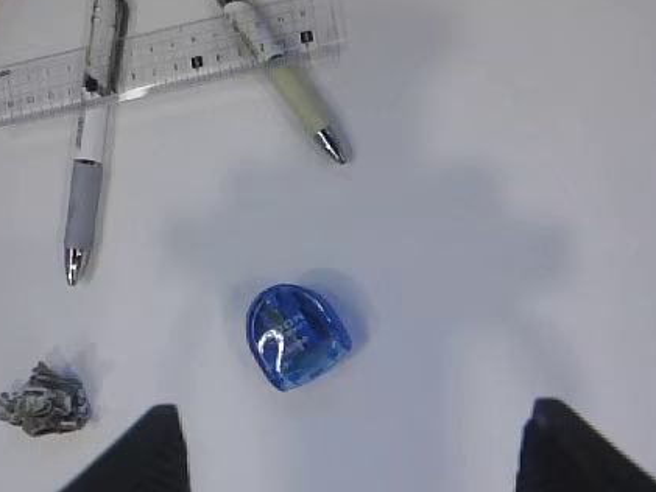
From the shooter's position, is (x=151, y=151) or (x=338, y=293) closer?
(x=338, y=293)

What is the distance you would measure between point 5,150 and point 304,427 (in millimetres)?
191

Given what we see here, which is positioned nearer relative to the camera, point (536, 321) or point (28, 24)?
point (536, 321)

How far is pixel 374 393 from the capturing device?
12.23 inches

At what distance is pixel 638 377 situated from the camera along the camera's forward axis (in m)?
0.289

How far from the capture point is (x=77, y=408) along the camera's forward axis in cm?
33.0

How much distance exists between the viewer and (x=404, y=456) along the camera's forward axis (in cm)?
30.5

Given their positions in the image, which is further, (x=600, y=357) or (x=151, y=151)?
(x=151, y=151)

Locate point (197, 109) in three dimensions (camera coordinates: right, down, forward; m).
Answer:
(-0.058, -0.061, 0.346)

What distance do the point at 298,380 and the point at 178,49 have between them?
0.158m

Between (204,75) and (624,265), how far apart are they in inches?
7.67

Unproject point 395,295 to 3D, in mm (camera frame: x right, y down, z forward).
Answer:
(28, 20, 314)

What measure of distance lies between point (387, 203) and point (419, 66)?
0.060m

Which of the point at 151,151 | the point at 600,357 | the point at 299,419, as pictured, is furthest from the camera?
the point at 151,151

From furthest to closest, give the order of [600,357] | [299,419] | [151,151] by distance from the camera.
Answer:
[151,151], [299,419], [600,357]

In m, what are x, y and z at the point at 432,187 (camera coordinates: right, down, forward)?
(0.043, -0.024, 0.316)

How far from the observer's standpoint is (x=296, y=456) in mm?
315

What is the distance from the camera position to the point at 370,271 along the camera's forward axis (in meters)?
0.318

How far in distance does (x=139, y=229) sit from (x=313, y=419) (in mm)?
115

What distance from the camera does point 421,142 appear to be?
320 millimetres

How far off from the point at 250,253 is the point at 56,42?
5.49 inches

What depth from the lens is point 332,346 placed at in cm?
30.3

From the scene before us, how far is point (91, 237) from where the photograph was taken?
34.4cm
